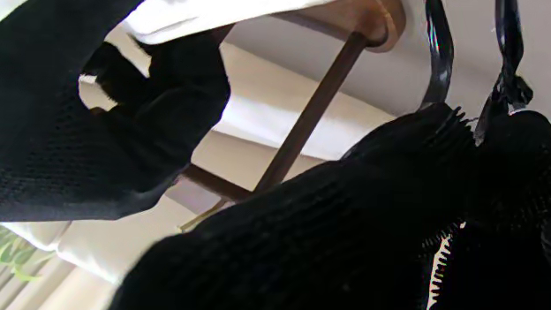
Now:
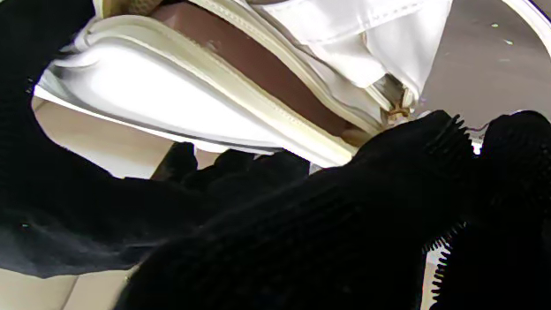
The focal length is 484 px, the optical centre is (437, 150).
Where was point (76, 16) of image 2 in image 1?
moved
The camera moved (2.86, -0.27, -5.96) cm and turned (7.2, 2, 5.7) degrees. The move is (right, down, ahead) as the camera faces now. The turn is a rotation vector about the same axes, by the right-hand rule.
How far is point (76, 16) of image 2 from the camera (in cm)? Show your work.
In image 1: it moved, so can't triangulate
Depth ~ 16.5 cm
